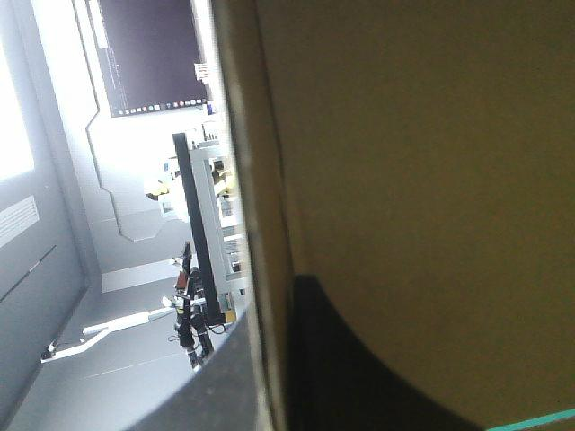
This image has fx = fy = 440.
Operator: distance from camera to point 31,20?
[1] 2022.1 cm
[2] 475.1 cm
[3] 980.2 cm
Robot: 2
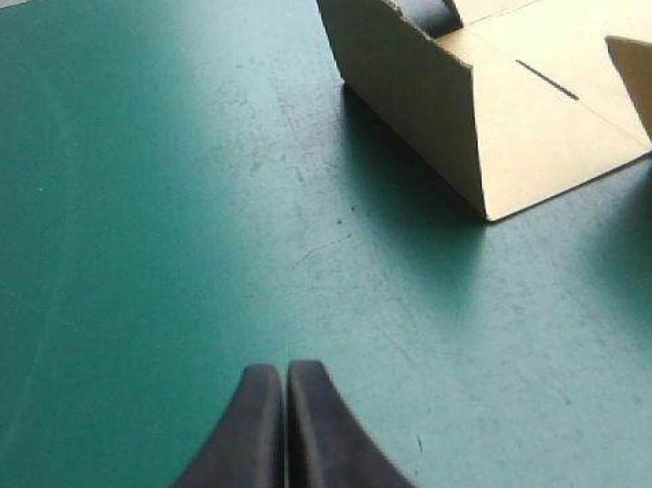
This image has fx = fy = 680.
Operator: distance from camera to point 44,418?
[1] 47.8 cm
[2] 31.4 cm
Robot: 2
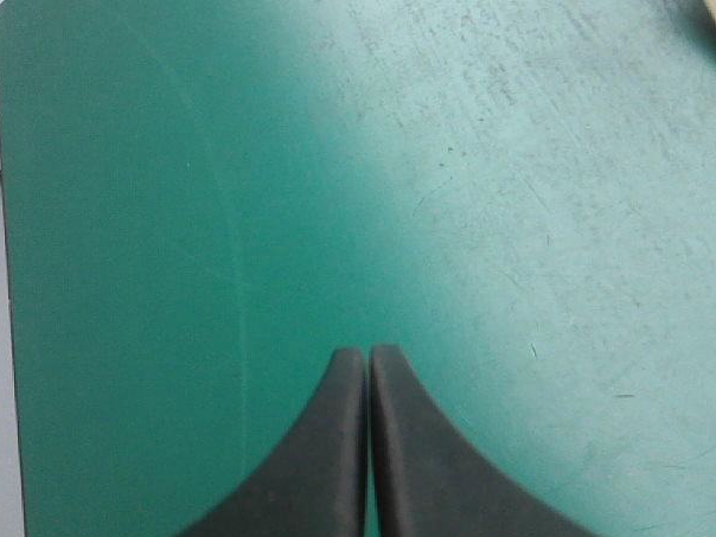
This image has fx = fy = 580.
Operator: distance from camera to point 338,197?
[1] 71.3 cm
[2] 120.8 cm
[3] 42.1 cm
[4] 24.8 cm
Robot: 3
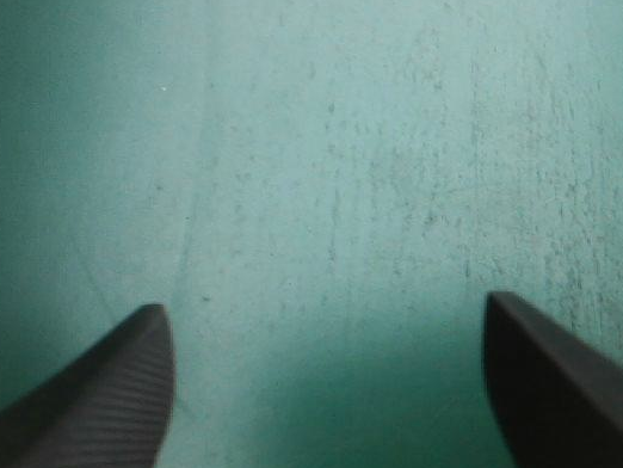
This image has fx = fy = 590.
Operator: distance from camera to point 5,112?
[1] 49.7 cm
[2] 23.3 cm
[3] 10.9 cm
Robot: 2
